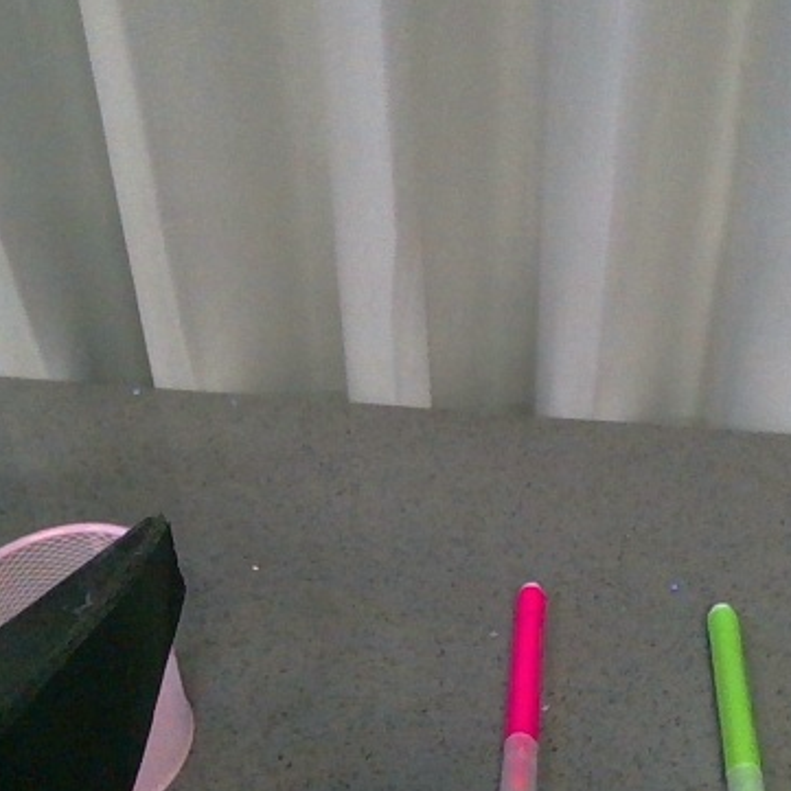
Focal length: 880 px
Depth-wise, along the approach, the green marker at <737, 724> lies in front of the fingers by 18.2 cm.
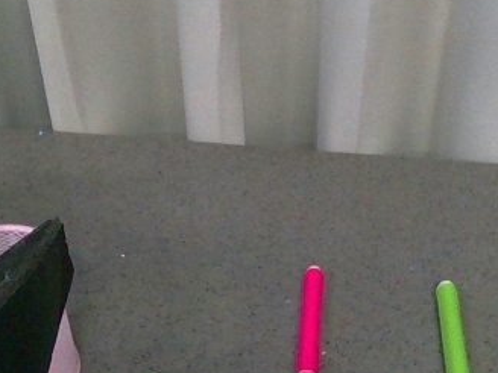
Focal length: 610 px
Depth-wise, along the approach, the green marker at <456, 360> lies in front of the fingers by 18.4 cm.
